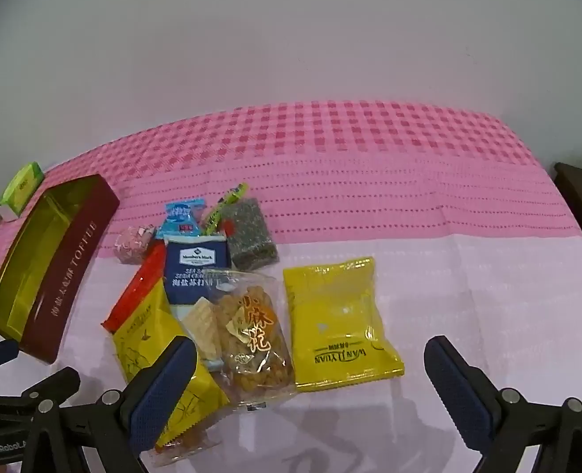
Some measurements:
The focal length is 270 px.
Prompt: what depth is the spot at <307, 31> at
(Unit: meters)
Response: 0.321 m

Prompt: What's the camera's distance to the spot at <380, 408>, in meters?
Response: 0.148 m

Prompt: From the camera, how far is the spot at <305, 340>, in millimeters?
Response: 171 mm

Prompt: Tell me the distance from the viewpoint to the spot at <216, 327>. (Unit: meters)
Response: 0.171 m

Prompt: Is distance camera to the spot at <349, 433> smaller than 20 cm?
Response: Yes

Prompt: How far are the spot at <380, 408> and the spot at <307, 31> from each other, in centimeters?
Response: 45.4 cm

